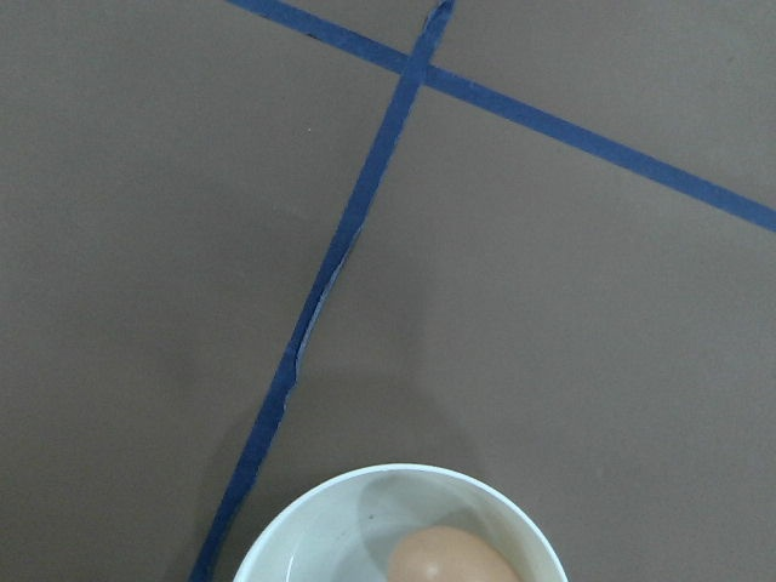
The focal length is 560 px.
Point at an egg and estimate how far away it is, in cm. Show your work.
Location: (440, 552)
Endpoints: (392, 554), (498, 554)
Size in the image = 498 - 392 = 106 px
True size ≈ 4.3 cm
Distance = focal length × true size / size in the image = 560 × 4.3 / 106 = 22.7 cm
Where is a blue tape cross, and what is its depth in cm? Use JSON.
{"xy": [416, 66], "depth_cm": 25.4}
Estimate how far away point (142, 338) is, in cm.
23.6
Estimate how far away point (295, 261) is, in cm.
24.3
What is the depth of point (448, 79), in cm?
25.4
